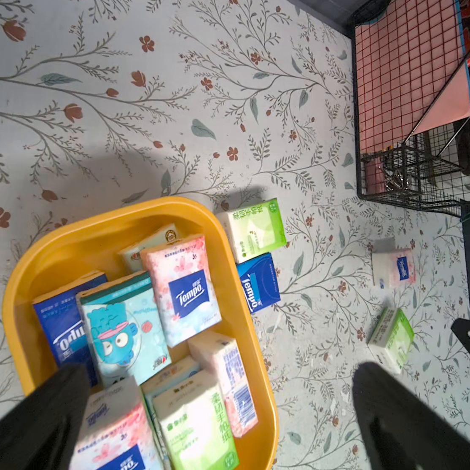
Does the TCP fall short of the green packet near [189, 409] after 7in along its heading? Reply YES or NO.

NO

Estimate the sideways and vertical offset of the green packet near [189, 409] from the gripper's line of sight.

For a straight-on approach to the green packet near [189, 409], shift the end effector 0.8in to the left and 5.2in down.

